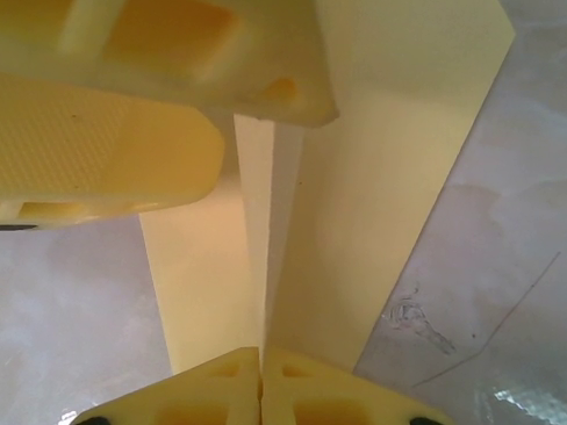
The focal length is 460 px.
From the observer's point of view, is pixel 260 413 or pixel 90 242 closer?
pixel 260 413

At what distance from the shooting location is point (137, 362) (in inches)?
4.04

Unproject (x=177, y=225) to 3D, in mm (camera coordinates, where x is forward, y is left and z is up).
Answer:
(108, 25, -3)

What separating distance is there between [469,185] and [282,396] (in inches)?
2.27

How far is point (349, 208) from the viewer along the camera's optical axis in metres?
0.101

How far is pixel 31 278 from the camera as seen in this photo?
0.371ft

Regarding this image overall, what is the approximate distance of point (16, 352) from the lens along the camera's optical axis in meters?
0.110

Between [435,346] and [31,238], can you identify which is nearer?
[435,346]

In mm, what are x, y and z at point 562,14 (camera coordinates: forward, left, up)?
(100, -61, 43)

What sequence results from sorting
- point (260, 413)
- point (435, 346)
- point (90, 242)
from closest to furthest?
point (260, 413) < point (435, 346) < point (90, 242)

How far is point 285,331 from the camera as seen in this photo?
9.7 centimetres

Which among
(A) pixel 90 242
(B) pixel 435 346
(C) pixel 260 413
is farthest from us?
(A) pixel 90 242

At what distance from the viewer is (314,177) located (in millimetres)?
103

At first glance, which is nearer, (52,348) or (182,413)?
(182,413)

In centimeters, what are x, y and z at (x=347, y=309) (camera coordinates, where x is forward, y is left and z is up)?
(9.6, -1.3, -2.0)

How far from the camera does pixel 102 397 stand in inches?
4.05

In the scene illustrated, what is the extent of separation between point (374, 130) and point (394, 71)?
15mm

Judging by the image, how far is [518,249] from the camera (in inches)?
3.62

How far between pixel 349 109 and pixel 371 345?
2.03 inches

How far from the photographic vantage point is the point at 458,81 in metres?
0.102

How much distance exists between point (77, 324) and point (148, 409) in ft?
0.166

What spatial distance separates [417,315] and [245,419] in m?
0.044

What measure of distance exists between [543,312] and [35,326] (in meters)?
0.112
